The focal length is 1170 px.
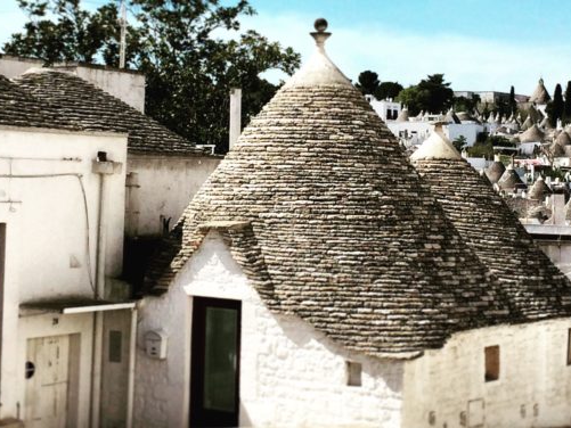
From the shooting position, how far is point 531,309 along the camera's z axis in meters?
19.8

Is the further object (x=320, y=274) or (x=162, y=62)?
(x=162, y=62)

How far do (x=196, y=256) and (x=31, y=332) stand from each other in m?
2.79

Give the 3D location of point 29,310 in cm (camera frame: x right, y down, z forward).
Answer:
(-385, 145, 1764)

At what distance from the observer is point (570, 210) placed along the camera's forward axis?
53868mm

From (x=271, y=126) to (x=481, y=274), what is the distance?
4228 millimetres

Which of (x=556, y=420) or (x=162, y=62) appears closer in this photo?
(x=556, y=420)

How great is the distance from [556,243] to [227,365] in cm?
819

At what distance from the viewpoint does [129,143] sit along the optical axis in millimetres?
21852

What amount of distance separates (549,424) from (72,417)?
8035mm

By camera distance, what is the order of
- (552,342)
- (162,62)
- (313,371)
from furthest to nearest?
(162,62), (552,342), (313,371)

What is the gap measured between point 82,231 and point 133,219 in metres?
2.70

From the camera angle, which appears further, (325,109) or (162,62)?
(162,62)

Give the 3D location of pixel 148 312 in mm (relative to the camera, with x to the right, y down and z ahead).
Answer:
(-2193, 1580, 18819)

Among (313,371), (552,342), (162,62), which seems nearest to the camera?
(313,371)

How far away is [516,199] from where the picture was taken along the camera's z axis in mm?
65837

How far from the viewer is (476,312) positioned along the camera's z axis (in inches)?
715

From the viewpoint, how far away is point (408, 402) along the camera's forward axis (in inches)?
652

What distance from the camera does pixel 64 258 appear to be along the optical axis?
18510mm

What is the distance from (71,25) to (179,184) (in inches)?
872

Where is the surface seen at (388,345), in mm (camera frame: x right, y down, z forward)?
(1445, 1854, 16527)

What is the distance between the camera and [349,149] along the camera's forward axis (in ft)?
61.7

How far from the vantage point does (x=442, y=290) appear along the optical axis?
17696mm
